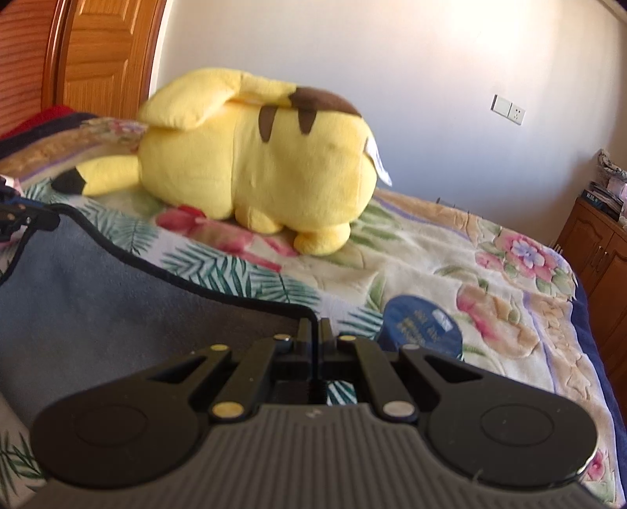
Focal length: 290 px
How far from the camera would you say the round blue disc at (423, 325) is?

19.3 cm

Find the depth of the spot at (224, 71).

33.7 cm

is the camera less than 20 cm away from the spot at (113, 231)

Nope

If you measured straight from the round blue disc at (423, 325) to the floral blanket at (489, 274) with a ruler, what would you get?

34.9 cm

Depth reading at the floral blanket at (489, 274)?

45.2 cm

What's the camera depth reading for the spot at (142, 149)?

34.9 cm

Estimate depth: the spot at (202, 116).

32.3 cm

